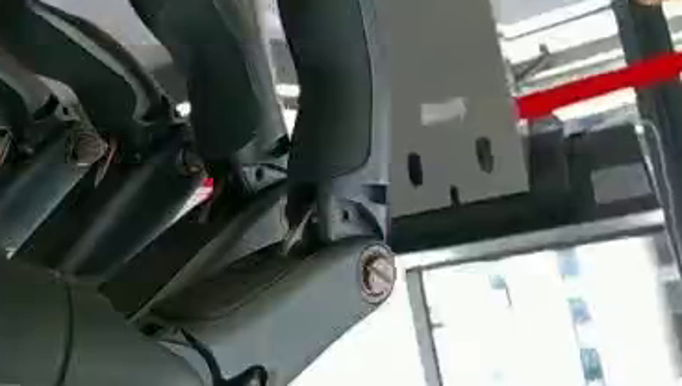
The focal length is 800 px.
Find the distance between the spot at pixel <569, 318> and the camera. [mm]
3712 mm.
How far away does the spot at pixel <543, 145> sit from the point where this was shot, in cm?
117.2 cm.
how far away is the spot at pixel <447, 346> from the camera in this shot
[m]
3.954 m.
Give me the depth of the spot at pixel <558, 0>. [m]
3.355 m.
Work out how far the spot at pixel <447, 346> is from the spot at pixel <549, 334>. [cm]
48.9 cm.
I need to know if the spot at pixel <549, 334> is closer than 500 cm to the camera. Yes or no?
Yes.
